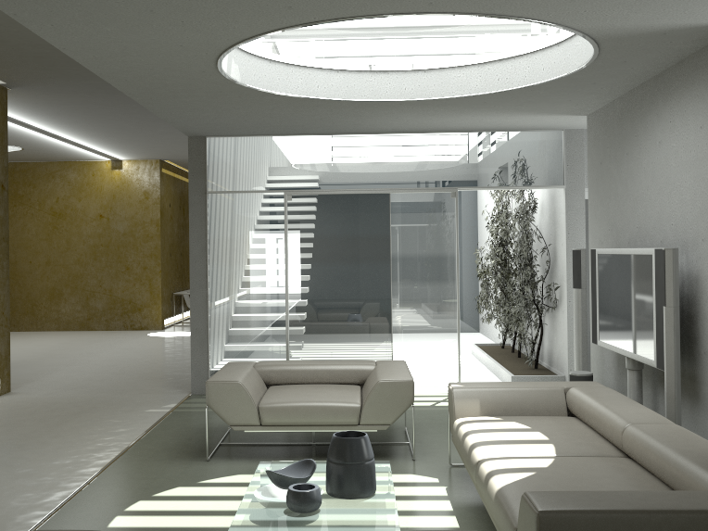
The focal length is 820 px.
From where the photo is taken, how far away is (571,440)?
4.55 m

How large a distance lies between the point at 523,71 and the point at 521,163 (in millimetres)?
2402

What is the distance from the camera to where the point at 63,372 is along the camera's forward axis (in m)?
10.3

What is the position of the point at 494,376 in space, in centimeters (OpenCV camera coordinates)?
(162, 128, 961)

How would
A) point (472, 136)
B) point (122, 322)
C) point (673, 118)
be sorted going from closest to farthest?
point (673, 118)
point (472, 136)
point (122, 322)

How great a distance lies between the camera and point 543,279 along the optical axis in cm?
919

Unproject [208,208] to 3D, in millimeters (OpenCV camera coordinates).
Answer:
(-1519, -602, 8540)

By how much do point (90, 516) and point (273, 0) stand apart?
2993 mm

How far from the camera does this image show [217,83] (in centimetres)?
588

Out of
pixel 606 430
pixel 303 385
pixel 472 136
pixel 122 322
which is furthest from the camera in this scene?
pixel 122 322

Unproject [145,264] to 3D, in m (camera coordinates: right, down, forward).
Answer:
(-4.03, -0.02, 15.69)

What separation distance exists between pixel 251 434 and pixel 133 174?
10101mm

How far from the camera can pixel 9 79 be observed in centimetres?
831

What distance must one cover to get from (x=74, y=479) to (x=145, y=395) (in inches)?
126

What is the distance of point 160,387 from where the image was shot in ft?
29.5

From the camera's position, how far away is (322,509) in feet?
13.5

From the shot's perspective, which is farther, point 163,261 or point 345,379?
point 163,261

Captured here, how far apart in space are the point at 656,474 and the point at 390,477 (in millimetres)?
1469

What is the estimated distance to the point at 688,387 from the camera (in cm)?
547

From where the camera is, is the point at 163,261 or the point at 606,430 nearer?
the point at 606,430

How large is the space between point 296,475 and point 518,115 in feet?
14.2

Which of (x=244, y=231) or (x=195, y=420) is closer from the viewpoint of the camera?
(x=195, y=420)

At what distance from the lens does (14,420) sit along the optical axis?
7.30m
